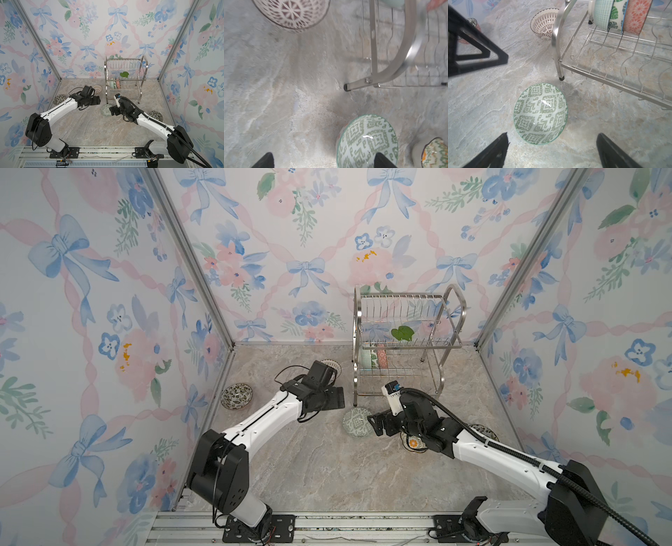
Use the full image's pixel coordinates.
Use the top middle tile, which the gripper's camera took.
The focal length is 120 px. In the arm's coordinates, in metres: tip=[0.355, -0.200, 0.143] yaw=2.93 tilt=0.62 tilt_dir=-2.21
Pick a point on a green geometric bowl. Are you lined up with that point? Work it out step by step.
Green geometric bowl: pixel (363, 143)
Going straight down, the gripper lands at: (304, 126)
Gap right in the image ≈ 0.122 m
Gap up in the image ≈ -0.038 m
Image right, in the arm's axes = (cos(yaw), sin(yaw)) = (cos(2.93), sin(2.93)) = (-0.978, 0.210)
Image up, in the arm's axes = (-sin(yaw), cos(yaw)) = (-0.210, -0.978)
Move = gap right × image right + gap up × image up = 0.122 × (-0.978, 0.210) + (-0.038) × (-0.210, -0.978) = (-0.111, 0.063) m
Goal = tip + move = (0.355, -0.200) + (-0.111, 0.063) = (0.244, -0.137) m
Length of the move = √((-0.111)² + 0.063²) = 0.128 m
Lined up (within 0.02 m)? 0.128 ≥ 0.02, so no
